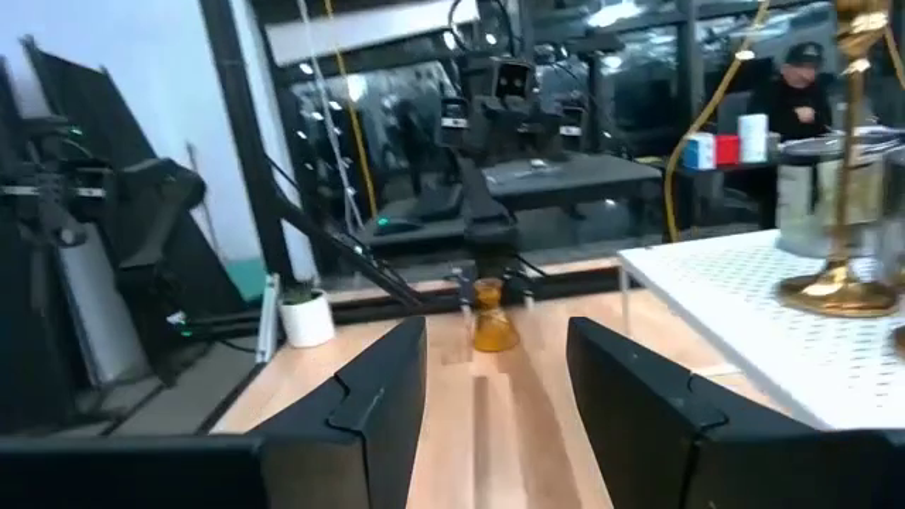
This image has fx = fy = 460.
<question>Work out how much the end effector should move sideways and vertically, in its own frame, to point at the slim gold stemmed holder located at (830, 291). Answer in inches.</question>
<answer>8.9 to the right, 2.8 down</answer>
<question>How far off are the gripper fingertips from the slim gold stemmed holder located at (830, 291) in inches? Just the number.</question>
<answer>11.5</answer>
